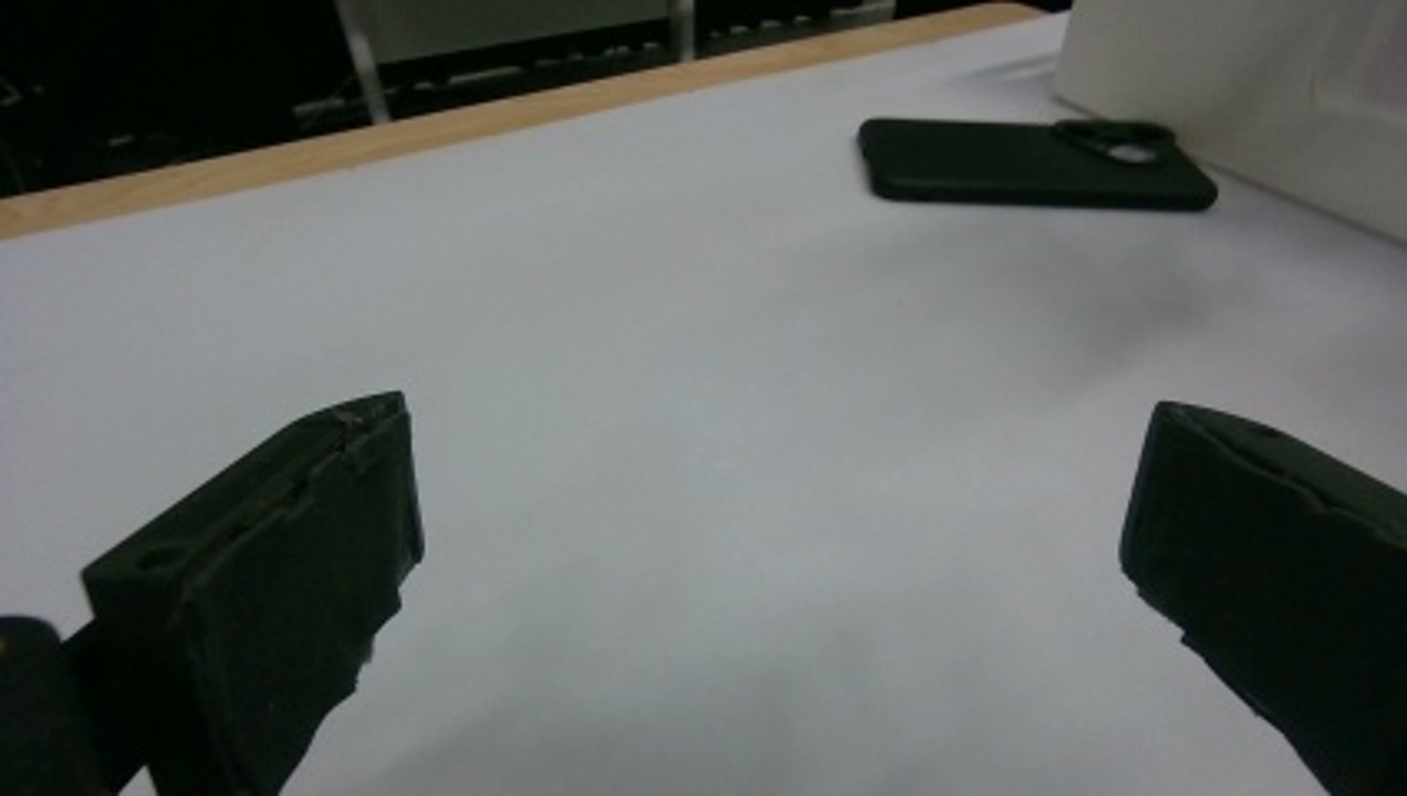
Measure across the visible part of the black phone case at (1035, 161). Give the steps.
Physical size ≈ 16.3 cm
Endpoints: (860, 155), (1195, 168)
Size in the image = sqrt((1195 - 860)^2 + (168 - 155)^2) = 335 px
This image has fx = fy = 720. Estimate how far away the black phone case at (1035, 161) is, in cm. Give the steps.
Distance = focal length * physical size / size in the image = 720 * 16.3 / 335 = 35.0 cm
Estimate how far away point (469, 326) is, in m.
0.269
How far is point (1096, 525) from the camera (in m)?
0.207
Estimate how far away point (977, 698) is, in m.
0.170
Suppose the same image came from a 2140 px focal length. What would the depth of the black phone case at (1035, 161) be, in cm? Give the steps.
Distance = focal length * physical size / size in the image = 2140 * 16.3 / 335 = 104.1 cm
